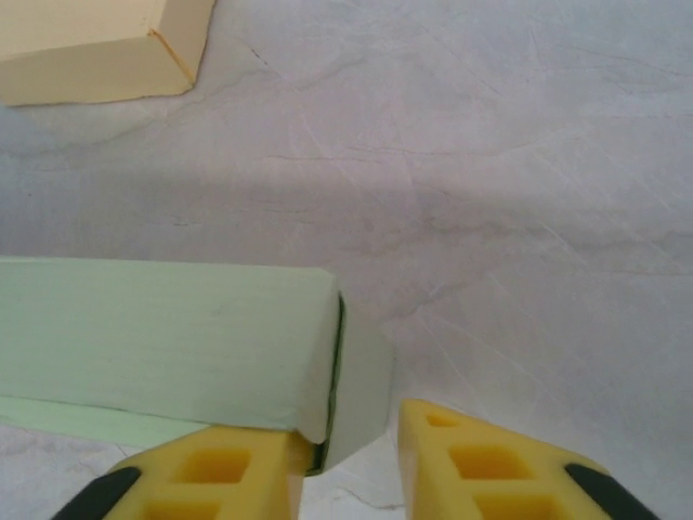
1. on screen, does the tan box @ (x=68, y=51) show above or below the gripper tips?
Above.
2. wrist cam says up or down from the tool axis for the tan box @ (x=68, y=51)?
up
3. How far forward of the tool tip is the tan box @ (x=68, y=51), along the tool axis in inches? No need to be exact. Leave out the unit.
8
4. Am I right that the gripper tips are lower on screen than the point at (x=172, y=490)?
Nope.
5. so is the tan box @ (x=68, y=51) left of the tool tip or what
Yep.
